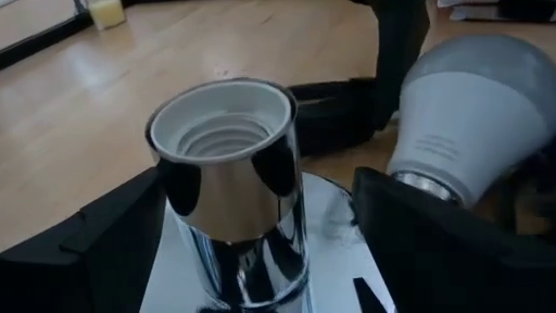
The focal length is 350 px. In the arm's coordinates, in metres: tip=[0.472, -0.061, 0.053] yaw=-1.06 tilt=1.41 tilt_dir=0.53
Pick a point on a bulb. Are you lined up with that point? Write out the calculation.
Bulb: pixel (468, 123)
Going straight down, the gripper lands at: (259, 182)
Offset right in the image ≈ 0.080 m
Offset up in the image ≈ 0.025 m
Image right, in the arm's axes = (cos(yaw), sin(yaw)) = (cos(-1.06), sin(-1.06)) = (0.489, -0.872)
Image up, in the arm's axes = (-sin(yaw), cos(yaw)) = (0.872, 0.489)
Move = offset right * image right + offset up * image up = 0.080 * (0.489, -0.872) + 0.025 * (0.872, 0.489) = (0.061, -0.058) m
Target = tip + move = (0.472, -0.061) + (0.061, -0.058) = (0.533, -0.119) m
Distance to move = sqrt(0.061^2 + (-0.058)^2) = 0.084 m
Lined up (within 0.02 m)? 0.084 >= 0.02, so no
